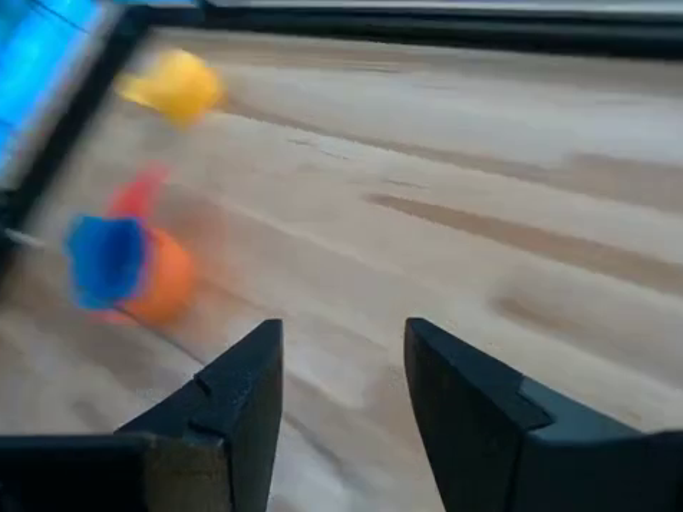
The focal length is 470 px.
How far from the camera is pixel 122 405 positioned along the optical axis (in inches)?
14.65

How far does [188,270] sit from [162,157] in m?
0.15

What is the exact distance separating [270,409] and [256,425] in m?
0.01

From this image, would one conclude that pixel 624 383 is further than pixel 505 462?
Yes

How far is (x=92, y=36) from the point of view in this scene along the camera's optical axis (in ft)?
2.06

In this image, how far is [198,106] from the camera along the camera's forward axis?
467mm

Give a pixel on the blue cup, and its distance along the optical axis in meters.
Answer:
(106,260), 0.363 meters

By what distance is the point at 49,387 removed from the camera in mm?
416

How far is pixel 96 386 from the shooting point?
0.39 m

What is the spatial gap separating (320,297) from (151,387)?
0.532 ft

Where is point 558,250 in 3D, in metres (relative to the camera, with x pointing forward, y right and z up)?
(0.282, 0.126, 0.003)

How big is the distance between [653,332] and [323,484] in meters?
0.20

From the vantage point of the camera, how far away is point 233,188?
0.41 meters

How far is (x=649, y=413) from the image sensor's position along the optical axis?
23.6cm

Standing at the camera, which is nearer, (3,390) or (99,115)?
(3,390)

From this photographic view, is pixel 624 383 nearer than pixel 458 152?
Yes

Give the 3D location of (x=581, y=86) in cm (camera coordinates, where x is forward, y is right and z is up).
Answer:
(31.4, 15.5, 11.0)

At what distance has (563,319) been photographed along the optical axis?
0.27 m
